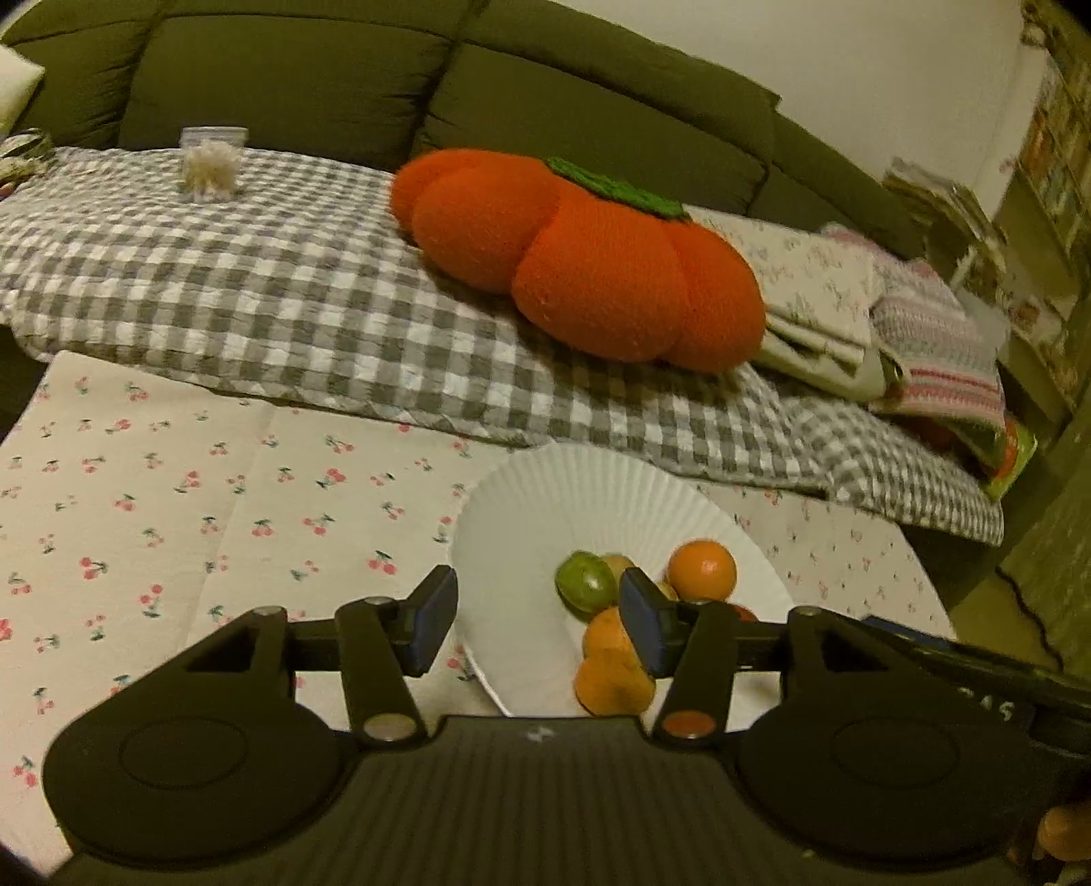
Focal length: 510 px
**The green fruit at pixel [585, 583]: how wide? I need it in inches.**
~1.3 inches

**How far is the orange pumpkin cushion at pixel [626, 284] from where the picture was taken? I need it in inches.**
~12.9 inches

